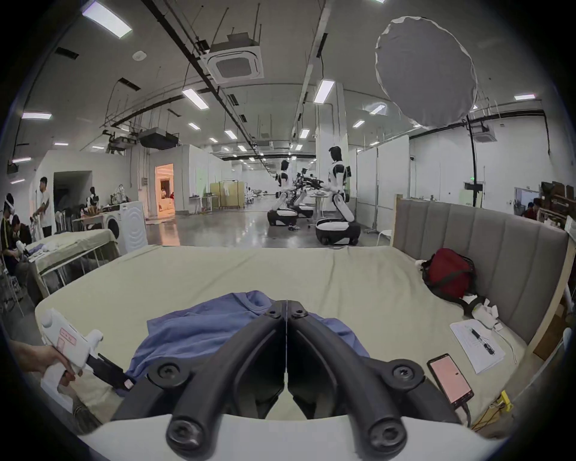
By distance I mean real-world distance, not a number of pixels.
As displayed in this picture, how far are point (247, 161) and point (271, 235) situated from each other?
540.6 centimetres

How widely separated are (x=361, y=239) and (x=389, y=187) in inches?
43.08

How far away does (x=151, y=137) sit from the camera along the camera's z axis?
14.512 feet

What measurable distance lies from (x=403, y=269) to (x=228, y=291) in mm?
832

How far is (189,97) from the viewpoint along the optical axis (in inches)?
114.15

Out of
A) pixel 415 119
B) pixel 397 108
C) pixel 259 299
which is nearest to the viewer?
pixel 259 299

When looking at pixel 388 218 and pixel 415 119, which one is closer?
pixel 415 119

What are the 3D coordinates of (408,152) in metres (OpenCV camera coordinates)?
(1.834, -1.188, 1.988)

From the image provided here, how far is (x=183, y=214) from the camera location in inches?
253.37

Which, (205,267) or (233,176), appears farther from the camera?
(233,176)

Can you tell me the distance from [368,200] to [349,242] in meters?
1.513

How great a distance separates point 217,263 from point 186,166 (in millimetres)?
6977

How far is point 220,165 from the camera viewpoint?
721.7 centimetres

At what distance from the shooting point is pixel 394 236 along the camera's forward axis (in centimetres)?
108.1

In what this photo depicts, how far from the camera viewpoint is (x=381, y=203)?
2968 mm

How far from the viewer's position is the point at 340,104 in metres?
5.010

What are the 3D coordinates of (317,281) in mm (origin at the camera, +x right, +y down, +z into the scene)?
(124, 214, 689)

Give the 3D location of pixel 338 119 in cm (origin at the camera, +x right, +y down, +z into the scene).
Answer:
(182.9, -407.4, 518.1)

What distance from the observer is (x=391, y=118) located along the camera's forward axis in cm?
576.0

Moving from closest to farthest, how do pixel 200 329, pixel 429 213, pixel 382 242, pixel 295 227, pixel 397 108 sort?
1. pixel 200 329
2. pixel 429 213
3. pixel 382 242
4. pixel 295 227
5. pixel 397 108

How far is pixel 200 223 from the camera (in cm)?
492.4

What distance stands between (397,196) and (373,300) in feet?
2.792

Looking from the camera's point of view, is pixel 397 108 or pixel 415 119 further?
pixel 397 108
